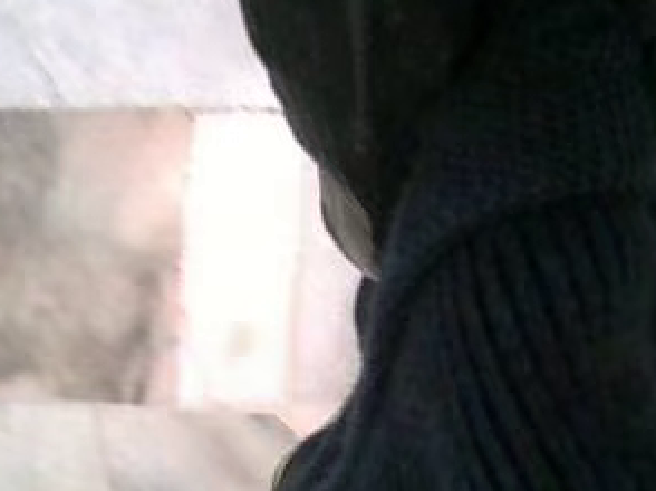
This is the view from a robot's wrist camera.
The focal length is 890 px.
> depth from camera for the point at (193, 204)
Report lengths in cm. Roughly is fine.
87 cm
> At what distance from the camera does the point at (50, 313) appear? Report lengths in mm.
952 mm
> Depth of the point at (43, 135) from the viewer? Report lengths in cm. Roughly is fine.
90 cm
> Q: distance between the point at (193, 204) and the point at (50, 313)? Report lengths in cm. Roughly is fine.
21 cm
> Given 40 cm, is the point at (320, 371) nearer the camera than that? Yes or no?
no
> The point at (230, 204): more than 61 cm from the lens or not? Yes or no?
yes
